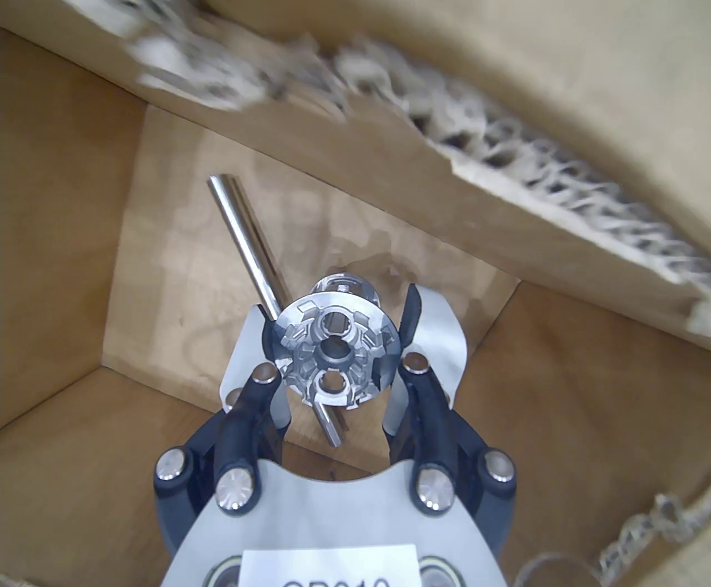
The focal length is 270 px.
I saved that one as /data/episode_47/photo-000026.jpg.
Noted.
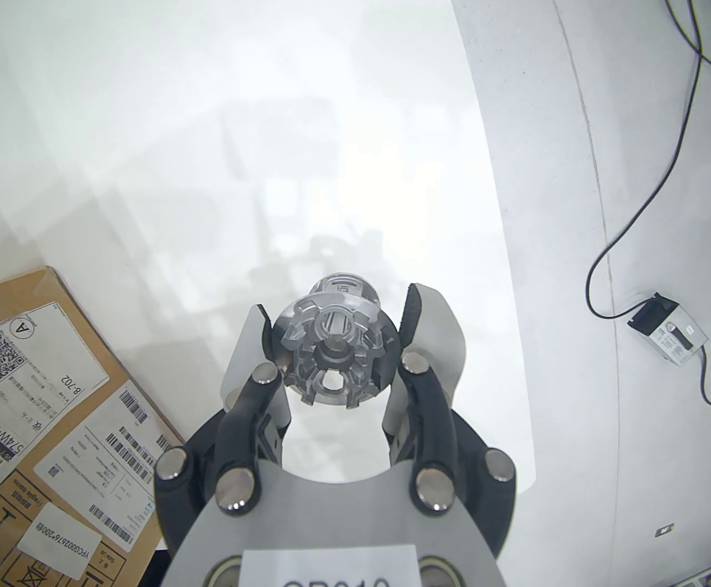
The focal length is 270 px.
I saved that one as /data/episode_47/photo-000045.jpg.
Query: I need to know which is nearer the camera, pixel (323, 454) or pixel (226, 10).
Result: Pixel (226, 10).
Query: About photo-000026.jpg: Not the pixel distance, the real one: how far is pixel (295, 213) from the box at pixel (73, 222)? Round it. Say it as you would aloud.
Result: Five inches.
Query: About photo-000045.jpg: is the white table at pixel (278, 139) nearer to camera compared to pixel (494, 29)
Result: Yes.
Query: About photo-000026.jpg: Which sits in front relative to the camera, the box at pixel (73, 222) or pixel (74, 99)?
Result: Pixel (74, 99).
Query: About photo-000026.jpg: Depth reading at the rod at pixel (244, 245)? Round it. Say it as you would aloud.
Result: Seven inches.
